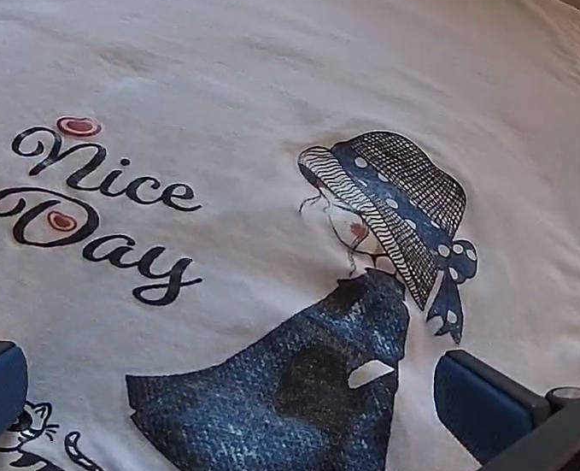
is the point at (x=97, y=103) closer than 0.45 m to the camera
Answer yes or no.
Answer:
yes
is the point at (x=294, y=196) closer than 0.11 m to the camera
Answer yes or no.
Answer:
no
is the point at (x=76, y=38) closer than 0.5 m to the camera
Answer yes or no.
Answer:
yes
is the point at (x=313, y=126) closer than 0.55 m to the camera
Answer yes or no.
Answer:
yes
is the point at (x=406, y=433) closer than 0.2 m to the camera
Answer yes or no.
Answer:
yes
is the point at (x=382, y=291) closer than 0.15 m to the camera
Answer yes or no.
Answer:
no
